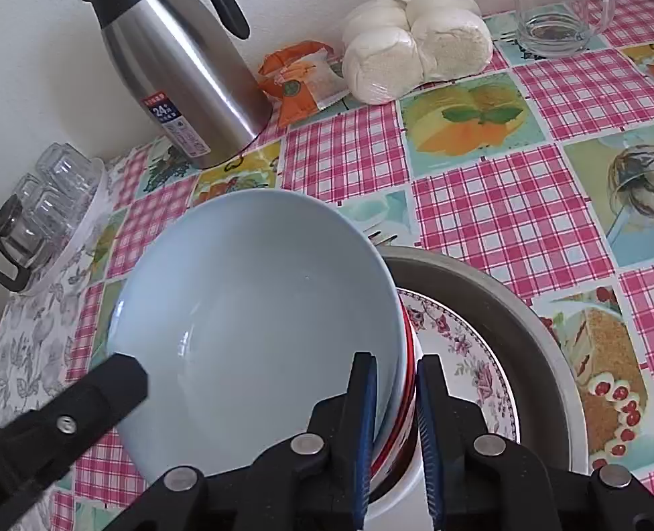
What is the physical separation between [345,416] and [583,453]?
4.49 inches

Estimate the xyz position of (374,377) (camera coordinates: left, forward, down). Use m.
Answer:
(-0.013, 0.110, 0.031)

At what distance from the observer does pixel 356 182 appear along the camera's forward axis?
0.35 metres

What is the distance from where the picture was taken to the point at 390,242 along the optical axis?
0.30 meters

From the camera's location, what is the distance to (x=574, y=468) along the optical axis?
0.13 meters

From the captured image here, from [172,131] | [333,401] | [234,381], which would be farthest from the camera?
[172,131]

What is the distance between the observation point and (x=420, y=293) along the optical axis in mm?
220

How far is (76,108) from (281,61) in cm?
39.9

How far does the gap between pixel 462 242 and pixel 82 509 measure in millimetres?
428

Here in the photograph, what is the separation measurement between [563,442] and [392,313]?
0.10 meters

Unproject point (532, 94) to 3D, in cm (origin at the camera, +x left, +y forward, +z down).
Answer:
(-18.1, 31.6, -15.7)

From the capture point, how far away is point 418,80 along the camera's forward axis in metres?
0.37

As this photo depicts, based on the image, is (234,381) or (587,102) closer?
(234,381)

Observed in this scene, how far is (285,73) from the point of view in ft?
1.40

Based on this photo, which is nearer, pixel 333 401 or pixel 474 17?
pixel 333 401

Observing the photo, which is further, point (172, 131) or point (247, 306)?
point (172, 131)

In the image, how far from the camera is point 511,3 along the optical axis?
0.43 metres

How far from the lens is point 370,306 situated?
5.17 inches

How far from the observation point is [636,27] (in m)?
0.30

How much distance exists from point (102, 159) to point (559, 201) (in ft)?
2.39

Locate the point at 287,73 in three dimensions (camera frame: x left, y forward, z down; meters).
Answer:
(0.049, 0.424, -0.212)

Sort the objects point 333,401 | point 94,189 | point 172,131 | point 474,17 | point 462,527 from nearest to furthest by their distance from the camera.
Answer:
point 462,527 → point 333,401 → point 474,17 → point 172,131 → point 94,189

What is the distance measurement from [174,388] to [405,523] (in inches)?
4.83
